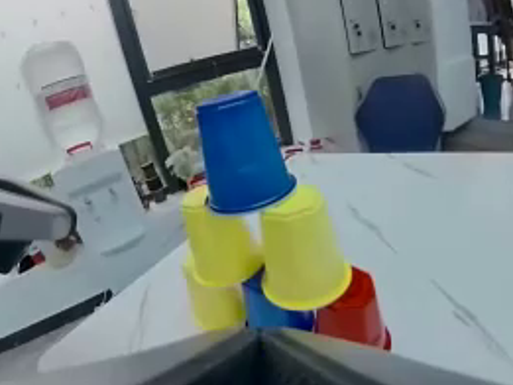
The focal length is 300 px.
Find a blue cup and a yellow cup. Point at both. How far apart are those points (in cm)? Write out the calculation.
Blue cup: pixel (246, 175), depth ≈ 19.5 cm
Yellow cup: pixel (309, 274), depth ≈ 20.1 cm
Gap in the image plane ≈ 8.1 cm
Depth gap = 20.1 - 19.5 = 0.6 cm
Distance = sqrt(gap in the image plane^2 + depth gap^2) = sqrt(8.1^2 + 0.6^2) = 8.1 cm
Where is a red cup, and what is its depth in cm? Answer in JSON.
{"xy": [352, 319], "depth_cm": 20.0}
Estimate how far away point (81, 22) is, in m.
1.448
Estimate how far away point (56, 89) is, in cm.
101.7
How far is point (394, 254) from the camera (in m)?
0.352
